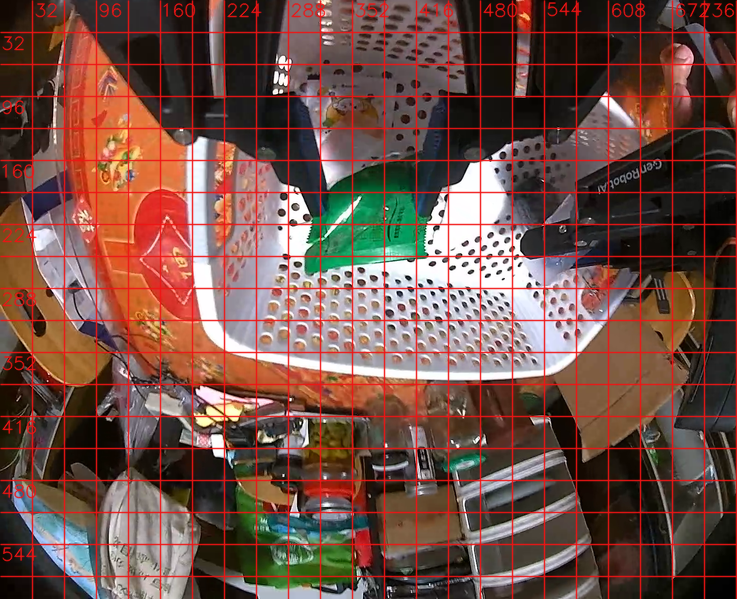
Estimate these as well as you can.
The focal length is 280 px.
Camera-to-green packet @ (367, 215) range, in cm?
I'd estimate 12.5cm.
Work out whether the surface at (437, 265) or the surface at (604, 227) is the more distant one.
Probably the surface at (437, 265).
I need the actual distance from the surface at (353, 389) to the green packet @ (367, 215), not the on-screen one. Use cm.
It comes to 35.6cm.
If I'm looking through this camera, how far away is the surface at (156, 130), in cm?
17.6cm.
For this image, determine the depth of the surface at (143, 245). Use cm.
It's about 24.3cm away.
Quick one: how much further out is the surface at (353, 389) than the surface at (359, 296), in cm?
Looks like 17.5cm.
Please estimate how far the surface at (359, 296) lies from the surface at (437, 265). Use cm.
approx 8.9cm
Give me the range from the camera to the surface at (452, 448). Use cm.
The depth is 33.0cm.
